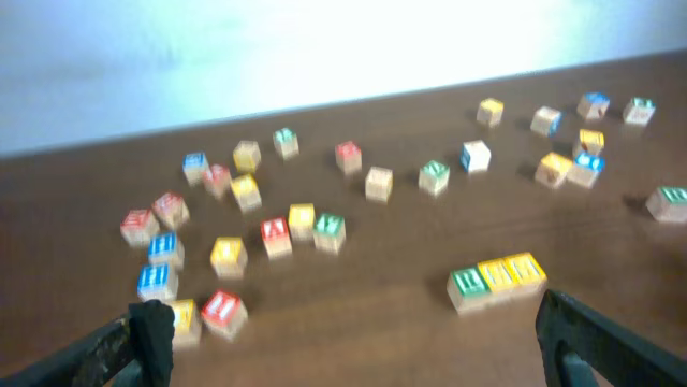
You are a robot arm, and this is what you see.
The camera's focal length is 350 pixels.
1. What width must the gripper clear to close on the red-lettered cube near (x=273, y=227)?
A. 9.7cm B. 5.4cm C. 3.0cm D. 17.4cm
C.
2. How wide should I open the fingers to get around the block near (x=170, y=209)?
A. 11.6cm B. 6.5cm C. 3.6cm
C.
3. Whats the length of the red-lettered cube near (x=273, y=227)
A. 9.9cm B. 4.6cm
B.
